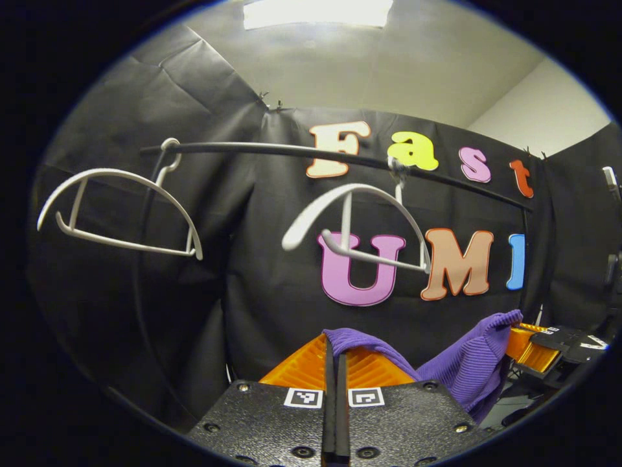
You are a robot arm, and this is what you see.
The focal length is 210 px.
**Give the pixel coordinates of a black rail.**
(337, 155)

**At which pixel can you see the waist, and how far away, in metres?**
Not found.

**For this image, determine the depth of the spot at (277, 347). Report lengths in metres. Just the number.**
0.622

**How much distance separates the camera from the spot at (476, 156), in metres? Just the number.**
0.732

